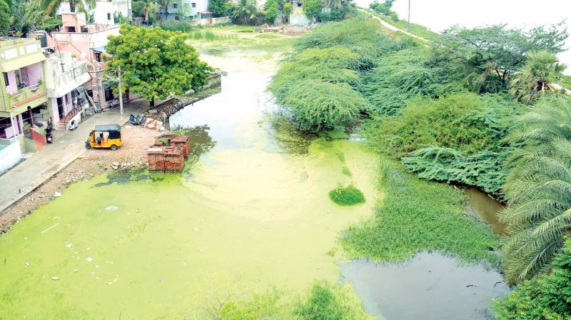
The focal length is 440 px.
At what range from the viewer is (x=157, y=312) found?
11898mm

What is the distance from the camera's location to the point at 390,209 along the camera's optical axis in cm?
1725

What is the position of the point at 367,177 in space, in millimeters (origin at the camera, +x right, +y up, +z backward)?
(3843, -815, -20344)

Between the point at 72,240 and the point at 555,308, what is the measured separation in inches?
557

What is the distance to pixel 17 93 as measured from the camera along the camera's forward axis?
65.6 ft

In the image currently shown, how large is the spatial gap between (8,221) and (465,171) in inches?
719

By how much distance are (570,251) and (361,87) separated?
2158 cm

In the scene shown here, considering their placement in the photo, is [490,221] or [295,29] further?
[295,29]

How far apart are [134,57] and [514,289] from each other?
2234 centimetres

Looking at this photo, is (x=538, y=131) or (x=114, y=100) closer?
(x=538, y=131)

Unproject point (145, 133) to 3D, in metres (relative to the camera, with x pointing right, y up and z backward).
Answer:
(-7.65, 1.42, -23.81)

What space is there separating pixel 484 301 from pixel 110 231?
1239 centimetres

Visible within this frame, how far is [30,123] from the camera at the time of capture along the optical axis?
2214 centimetres

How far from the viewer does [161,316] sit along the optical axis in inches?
464

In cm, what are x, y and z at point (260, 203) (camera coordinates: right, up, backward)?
(-102, -174, -1758)

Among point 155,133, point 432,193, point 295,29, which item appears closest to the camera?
point 432,193

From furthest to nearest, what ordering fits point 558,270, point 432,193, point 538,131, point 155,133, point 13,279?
point 155,133 > point 432,193 > point 538,131 > point 13,279 > point 558,270

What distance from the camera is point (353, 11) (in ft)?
231

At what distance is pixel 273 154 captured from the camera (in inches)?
883

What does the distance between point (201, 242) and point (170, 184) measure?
4686 millimetres

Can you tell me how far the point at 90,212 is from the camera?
1638 cm

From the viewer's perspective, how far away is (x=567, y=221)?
11.7 m

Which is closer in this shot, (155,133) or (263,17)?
(155,133)
